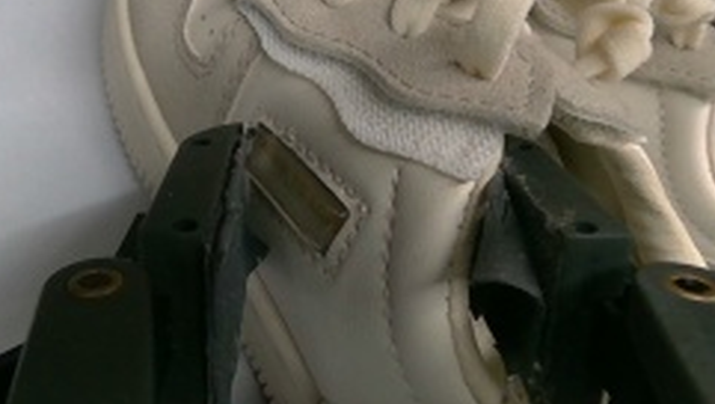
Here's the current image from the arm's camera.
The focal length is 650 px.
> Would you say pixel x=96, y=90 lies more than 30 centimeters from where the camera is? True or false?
false
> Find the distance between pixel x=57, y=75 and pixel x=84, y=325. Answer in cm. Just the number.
9.6
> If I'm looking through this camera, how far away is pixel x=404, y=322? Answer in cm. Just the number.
8.6
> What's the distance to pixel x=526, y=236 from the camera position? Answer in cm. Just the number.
8.3
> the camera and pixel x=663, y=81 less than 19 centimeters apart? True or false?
true
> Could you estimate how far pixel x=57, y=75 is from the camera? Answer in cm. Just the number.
13.8
